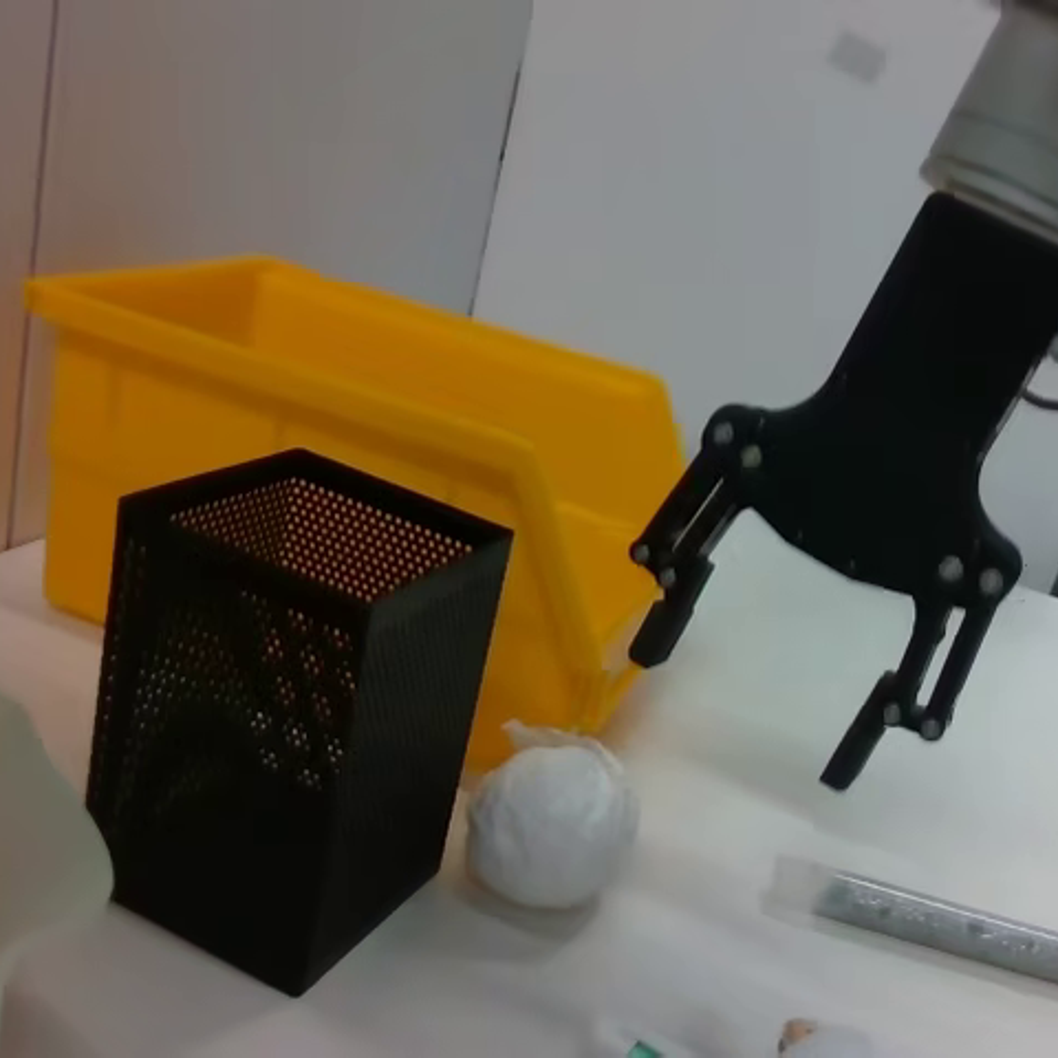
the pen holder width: 100 millimeters
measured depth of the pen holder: 313 millimeters
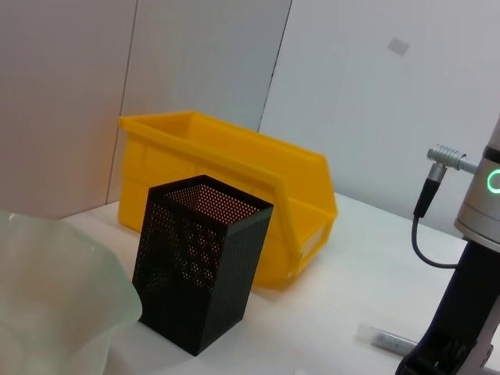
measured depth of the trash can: 434 millimeters
